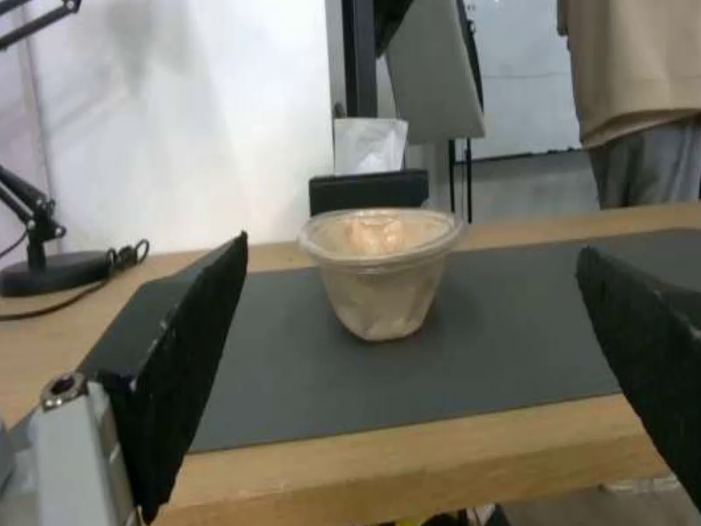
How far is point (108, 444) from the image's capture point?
0.250 feet

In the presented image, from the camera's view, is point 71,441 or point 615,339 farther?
point 615,339

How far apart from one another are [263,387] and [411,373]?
11.4 cm

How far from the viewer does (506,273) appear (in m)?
0.525

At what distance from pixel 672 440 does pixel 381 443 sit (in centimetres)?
18.5

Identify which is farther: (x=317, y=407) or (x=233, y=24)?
(x=233, y=24)

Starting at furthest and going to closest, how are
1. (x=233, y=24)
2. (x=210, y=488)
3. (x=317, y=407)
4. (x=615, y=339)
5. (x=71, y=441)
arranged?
(x=233, y=24) → (x=317, y=407) → (x=210, y=488) → (x=615, y=339) → (x=71, y=441)

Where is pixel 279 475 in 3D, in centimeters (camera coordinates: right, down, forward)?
(-3.9, 9.0, 24.4)

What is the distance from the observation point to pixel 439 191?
2.941 meters

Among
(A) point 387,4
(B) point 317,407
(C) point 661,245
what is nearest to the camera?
(B) point 317,407

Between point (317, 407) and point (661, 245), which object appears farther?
point (661, 245)

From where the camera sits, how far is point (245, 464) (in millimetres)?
255

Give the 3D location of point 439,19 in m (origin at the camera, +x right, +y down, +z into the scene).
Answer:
(0.362, -0.739, 1.708)

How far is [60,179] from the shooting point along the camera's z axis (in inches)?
33.44

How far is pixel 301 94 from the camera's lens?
0.841 m

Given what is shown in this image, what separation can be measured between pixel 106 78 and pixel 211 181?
235 mm

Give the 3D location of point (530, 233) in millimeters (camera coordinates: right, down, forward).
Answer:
(315, -39, 725)

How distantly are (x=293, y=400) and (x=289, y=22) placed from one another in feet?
2.187

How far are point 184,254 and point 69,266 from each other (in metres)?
0.210

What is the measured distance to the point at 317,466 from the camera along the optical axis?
9.71 inches

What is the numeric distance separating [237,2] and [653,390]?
0.868 meters

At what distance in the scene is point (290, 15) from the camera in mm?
822

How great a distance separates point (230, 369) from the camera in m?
0.362
